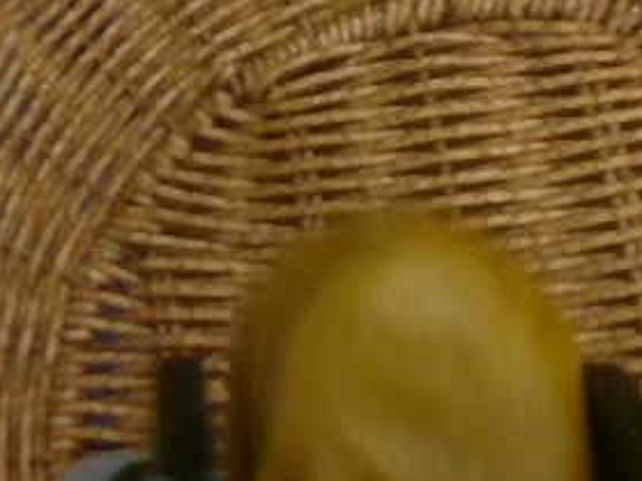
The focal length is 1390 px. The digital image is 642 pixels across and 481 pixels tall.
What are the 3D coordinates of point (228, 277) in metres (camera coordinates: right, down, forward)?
(-0.019, 0.008, 0.284)

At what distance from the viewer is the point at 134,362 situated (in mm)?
281

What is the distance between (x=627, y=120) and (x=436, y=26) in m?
0.042

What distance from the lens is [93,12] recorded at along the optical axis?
10.79 inches

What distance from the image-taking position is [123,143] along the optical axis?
0.284 m

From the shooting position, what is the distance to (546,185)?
28.3 centimetres

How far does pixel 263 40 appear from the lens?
0.289 meters

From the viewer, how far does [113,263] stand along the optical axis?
0.937ft

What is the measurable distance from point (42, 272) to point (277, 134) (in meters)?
0.057

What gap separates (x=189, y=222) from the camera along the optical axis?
0.940ft

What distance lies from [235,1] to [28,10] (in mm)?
44

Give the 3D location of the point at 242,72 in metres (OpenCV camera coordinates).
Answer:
(-0.016, -0.035, 0.290)

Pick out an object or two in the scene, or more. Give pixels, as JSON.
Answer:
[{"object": "rounded yellow-orange vegetable", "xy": [417, 420]}]

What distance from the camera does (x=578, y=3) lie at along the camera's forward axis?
0.951ft

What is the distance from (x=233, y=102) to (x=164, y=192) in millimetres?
24
